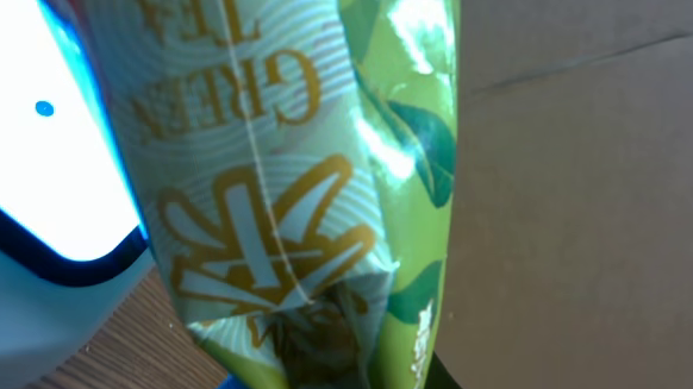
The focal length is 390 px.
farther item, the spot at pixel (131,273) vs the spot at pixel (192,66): The spot at pixel (131,273)
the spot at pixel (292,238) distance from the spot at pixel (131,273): 73 mm
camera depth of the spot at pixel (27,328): 93 mm
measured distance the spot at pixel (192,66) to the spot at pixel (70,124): 65 mm
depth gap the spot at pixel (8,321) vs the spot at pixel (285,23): 43 mm
